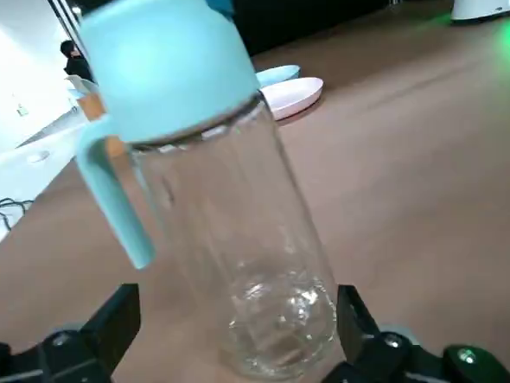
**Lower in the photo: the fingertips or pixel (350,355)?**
pixel (350,355)

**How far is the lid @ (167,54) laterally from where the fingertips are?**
24 mm left

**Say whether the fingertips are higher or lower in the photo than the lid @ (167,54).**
lower

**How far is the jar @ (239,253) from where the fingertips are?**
around 18 mm

